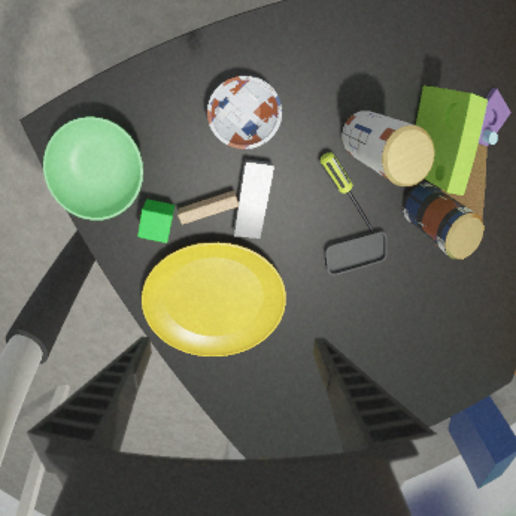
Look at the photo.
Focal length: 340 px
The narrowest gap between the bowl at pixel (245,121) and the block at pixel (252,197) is 20 mm.
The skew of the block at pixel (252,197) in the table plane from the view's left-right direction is 80 deg.
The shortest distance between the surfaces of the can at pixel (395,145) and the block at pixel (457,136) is 45 mm.
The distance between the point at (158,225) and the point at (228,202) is 92 mm.
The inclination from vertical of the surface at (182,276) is 89 deg.
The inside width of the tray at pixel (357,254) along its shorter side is 48 mm.
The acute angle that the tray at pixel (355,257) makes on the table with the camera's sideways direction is 12 deg.
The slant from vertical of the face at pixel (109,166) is 90 deg.
